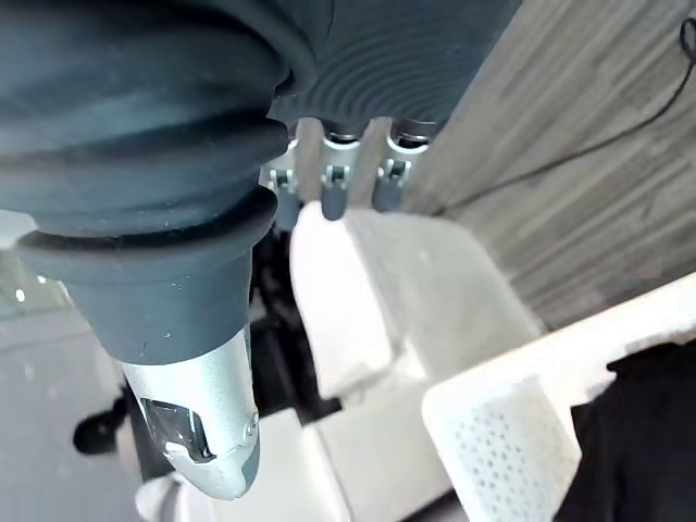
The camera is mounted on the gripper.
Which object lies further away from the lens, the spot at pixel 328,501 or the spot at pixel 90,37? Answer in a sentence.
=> Of the two, the spot at pixel 328,501 and the spot at pixel 90,37, the farther is the spot at pixel 328,501.
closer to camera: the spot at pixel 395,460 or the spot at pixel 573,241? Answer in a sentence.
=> In this photo, of the spot at pixel 395,460 and the spot at pixel 573,241, the one closer to the camera is the spot at pixel 395,460.
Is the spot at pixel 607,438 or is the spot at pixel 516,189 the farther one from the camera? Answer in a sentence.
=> As for the spot at pixel 607,438 and the spot at pixel 516,189, the farther away is the spot at pixel 516,189.
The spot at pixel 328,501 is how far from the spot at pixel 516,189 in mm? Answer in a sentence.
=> Measured point to point, the spot at pixel 516,189 and the spot at pixel 328,501 are 715 mm apart.
